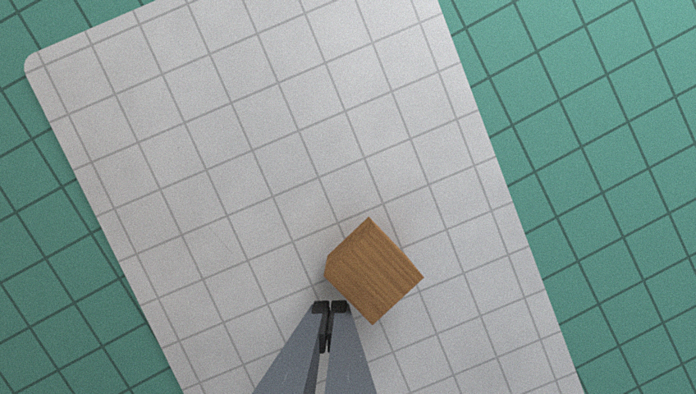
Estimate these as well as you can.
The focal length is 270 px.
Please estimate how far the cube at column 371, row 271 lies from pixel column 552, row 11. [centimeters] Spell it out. Seventeen centimetres
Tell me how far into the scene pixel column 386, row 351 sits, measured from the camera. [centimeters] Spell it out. Sixteen centimetres
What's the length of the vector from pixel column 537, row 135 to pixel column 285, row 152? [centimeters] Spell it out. Fourteen centimetres
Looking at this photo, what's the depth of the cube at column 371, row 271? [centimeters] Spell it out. Twelve centimetres
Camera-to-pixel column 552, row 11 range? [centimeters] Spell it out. Fifteen centimetres
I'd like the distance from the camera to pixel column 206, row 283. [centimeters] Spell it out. Fifteen centimetres
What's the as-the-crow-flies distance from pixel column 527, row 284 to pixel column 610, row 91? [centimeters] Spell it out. Eleven centimetres
